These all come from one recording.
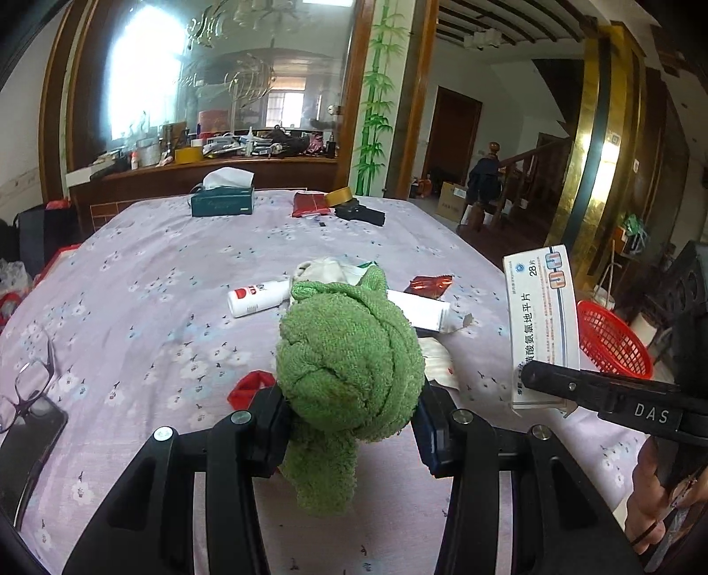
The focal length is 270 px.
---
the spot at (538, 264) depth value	157 mm
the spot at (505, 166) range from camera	2432 mm
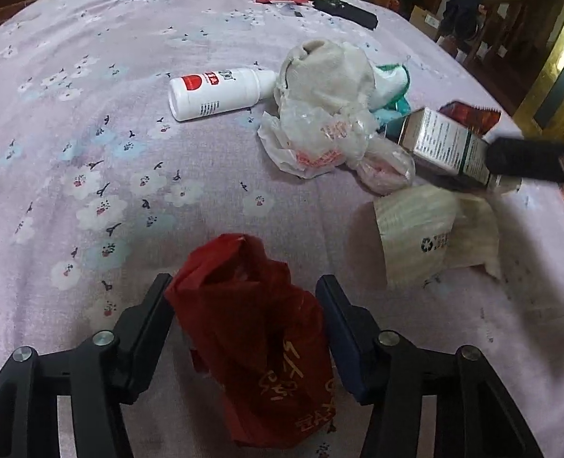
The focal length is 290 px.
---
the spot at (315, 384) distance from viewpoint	85 mm
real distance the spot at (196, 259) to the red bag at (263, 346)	35 mm
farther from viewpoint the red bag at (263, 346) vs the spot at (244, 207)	the spot at (244, 207)
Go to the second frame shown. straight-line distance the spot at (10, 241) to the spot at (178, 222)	99 mm
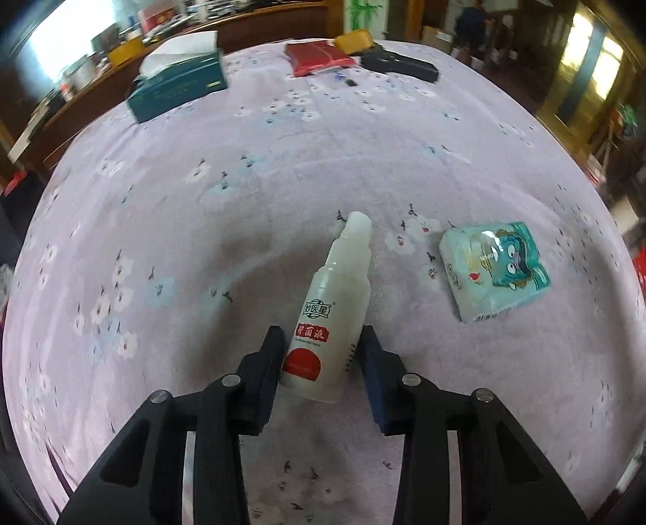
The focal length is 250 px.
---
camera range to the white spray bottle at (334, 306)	105 mm
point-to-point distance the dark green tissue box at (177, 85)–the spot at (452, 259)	366 mm
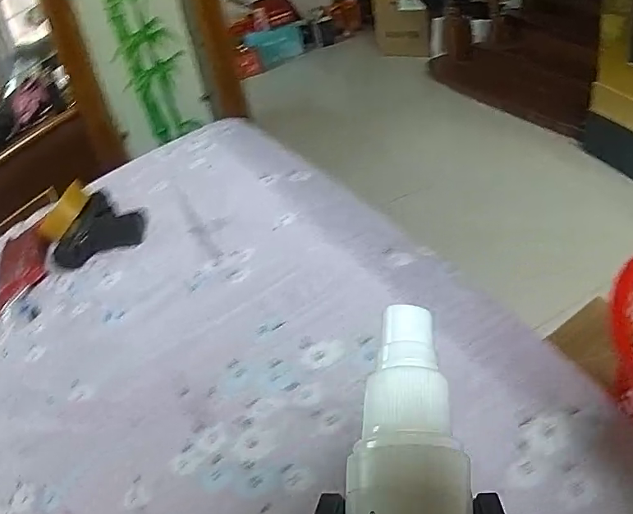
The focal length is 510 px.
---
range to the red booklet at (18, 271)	514 mm
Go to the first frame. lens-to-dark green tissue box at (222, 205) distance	528 mm
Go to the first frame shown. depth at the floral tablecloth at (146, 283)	307 mm
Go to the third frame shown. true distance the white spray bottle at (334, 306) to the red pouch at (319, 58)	345 mm
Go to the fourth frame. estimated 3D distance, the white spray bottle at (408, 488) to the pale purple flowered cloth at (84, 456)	292 mm
